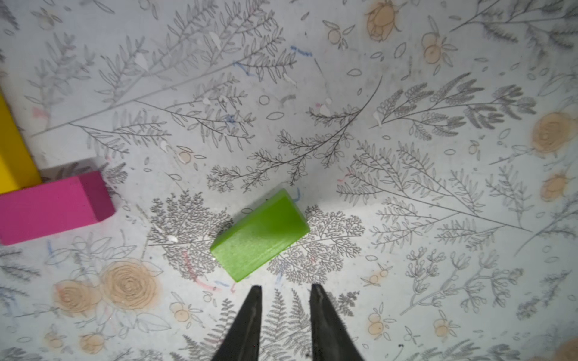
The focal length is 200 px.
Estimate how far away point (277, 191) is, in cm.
14.0
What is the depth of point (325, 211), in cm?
14.5
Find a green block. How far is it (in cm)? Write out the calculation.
Position in the image: (259, 234)
Edges: (221, 265), (298, 208)
Span in the image = √((298 - 221)² + (265 - 208)²) = 96 px
True span ≈ 6.1 cm
Distance from the camera = focal length × true span / span in the image = 200 × 6.1 / 96 = 12.7 cm
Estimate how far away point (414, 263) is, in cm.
15.7
